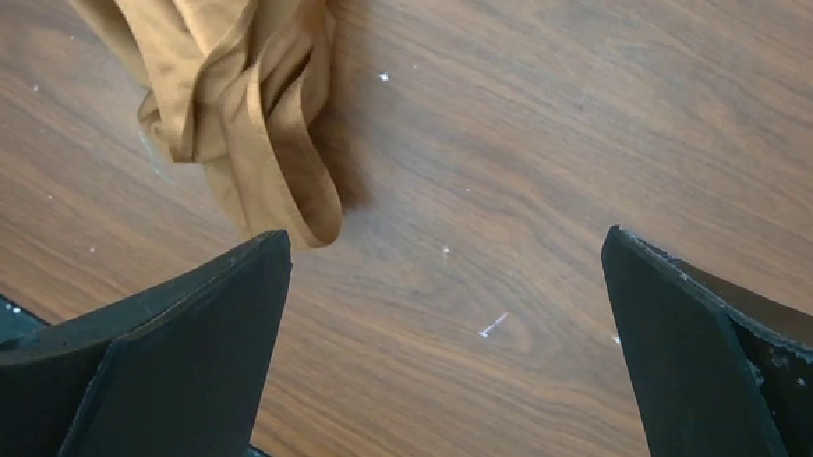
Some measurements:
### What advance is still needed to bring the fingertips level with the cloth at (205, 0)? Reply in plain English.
Along where the gripper points, the separation between its tips and the cloth at (205, 0) is 0.182 meters.

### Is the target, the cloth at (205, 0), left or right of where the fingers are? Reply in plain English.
The cloth at (205, 0) is positioned to the gripper's left.

